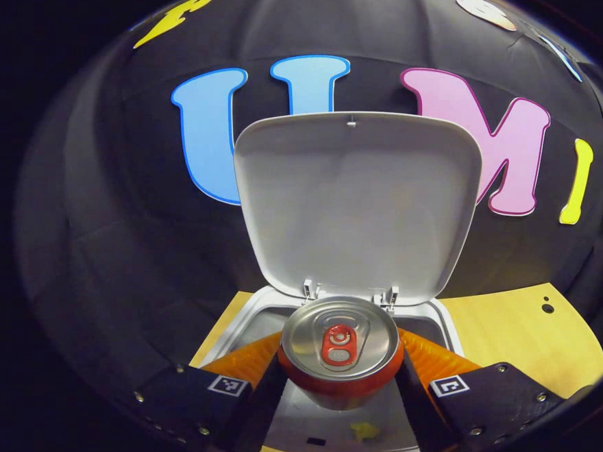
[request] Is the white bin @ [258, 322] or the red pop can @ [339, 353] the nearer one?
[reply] red pop can
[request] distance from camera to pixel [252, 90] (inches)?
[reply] 11.9
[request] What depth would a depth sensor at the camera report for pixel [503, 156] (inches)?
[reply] 10.2
